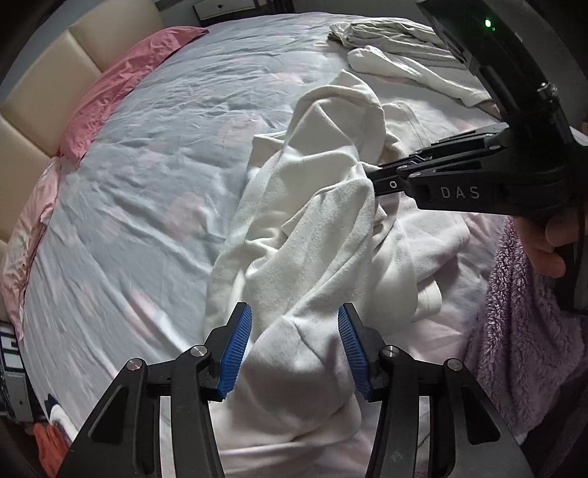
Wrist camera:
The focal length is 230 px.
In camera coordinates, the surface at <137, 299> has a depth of 25 centimeters.
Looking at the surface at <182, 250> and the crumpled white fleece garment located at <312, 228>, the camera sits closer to the crumpled white fleece garment located at <312, 228>.
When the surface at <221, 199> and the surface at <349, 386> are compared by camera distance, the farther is the surface at <221, 199>.
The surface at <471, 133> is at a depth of 10 centimeters.
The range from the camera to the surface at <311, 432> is 14 centimeters.
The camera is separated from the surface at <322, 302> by 13 centimeters.
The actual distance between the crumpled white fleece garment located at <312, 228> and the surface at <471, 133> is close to 14 centimeters.
